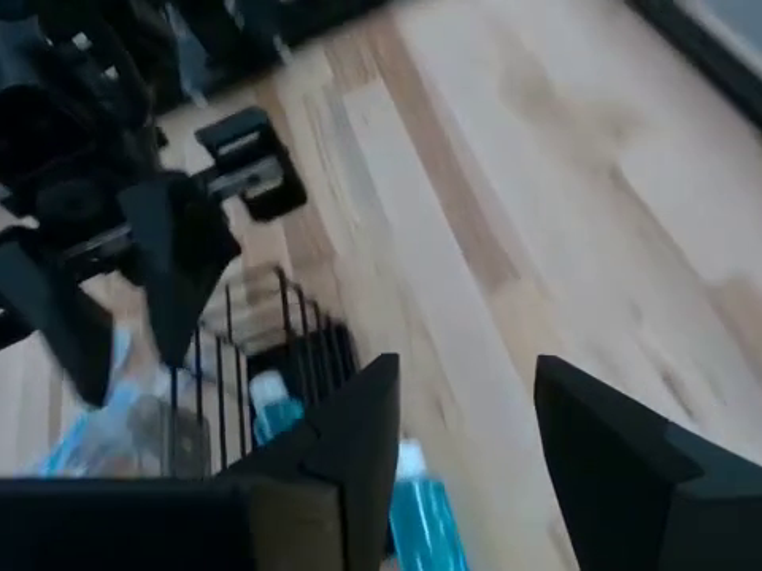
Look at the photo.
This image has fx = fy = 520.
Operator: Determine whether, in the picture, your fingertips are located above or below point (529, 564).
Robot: In the picture, the fingertips are above point (529, 564).
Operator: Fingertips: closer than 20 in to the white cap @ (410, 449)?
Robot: yes
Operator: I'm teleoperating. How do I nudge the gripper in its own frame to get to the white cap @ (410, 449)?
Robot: The gripper should go 1.7 cm left, 14.4 cm down and 15.9 cm forward.
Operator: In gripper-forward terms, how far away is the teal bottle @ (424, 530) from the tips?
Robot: Roughly 12.2 cm ahead of the tips.
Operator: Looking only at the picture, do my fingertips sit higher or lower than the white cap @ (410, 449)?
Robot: The fingertips are higher in the picture.
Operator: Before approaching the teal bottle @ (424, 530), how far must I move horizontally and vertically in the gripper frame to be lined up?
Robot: Shift 0.8 cm left and 17.0 cm down.
